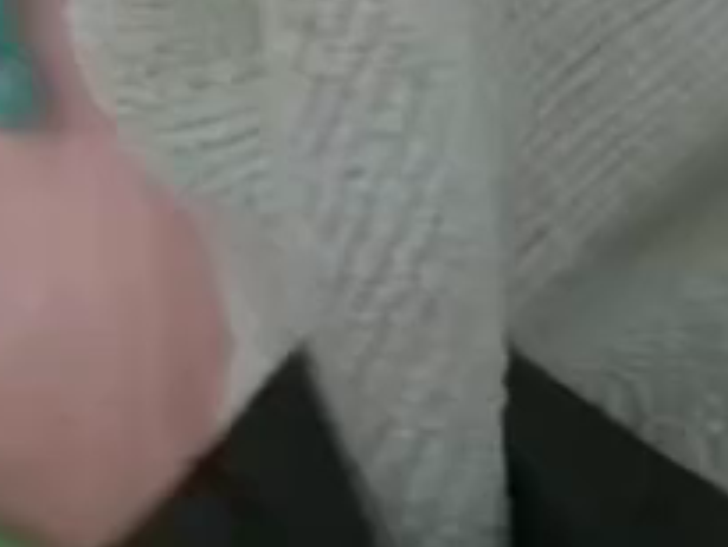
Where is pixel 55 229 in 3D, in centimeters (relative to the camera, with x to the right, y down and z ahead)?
(-3.6, -0.5, 13.0)

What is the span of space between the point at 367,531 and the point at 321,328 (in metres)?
0.017

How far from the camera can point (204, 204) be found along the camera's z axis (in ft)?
0.376

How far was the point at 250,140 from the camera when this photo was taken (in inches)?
4.31

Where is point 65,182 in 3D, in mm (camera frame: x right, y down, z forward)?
(-35, -11, 130)

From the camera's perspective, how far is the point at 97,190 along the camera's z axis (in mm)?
131

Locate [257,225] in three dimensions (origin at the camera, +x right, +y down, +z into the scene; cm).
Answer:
(-1.0, -0.5, 11.1)

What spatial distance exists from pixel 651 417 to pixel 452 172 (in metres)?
0.047

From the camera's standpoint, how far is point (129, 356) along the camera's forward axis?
131 millimetres

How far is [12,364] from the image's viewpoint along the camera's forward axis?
0.428 feet

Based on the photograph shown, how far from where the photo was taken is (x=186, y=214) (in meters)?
0.130

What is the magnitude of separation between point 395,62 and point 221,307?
4.7 centimetres

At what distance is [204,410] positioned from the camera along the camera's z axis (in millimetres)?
132

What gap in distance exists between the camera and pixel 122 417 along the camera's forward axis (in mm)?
131

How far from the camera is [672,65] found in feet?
0.386

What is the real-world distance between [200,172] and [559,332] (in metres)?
0.042
